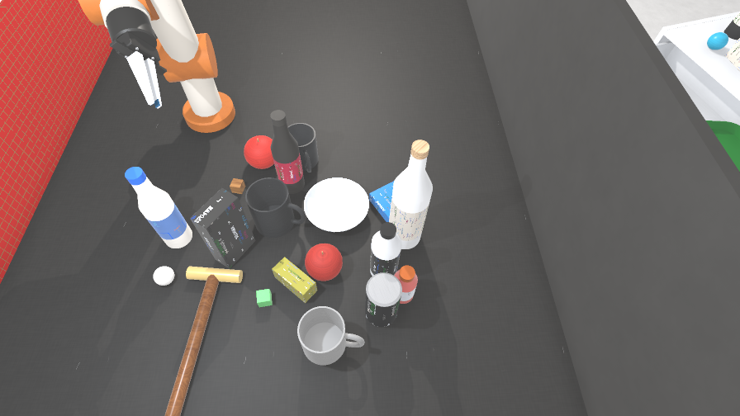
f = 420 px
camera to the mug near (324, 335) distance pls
83.0 centimetres
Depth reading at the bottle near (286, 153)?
90.2 centimetres
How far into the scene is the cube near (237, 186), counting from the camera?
99.8 centimetres
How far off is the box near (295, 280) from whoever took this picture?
85.0 centimetres
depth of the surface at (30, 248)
92.1 centimetres
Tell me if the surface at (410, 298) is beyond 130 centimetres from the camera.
no
